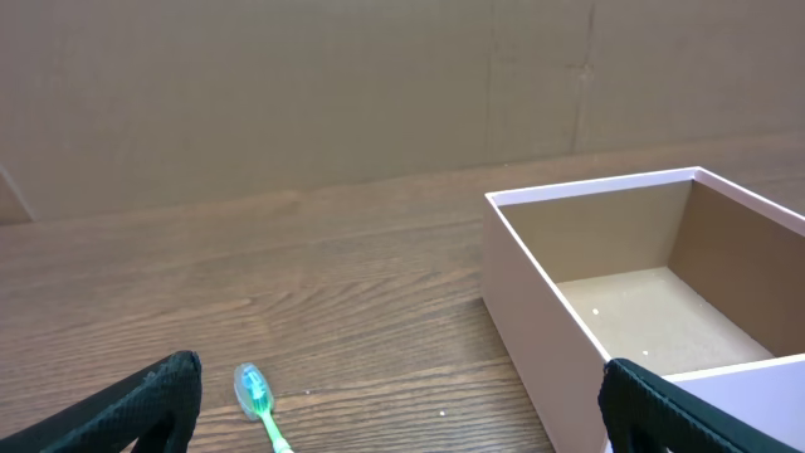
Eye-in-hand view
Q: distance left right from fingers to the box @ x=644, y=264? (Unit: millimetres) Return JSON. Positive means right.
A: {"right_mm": 227}
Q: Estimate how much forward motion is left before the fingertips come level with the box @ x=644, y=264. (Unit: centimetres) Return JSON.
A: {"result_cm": 25.8}
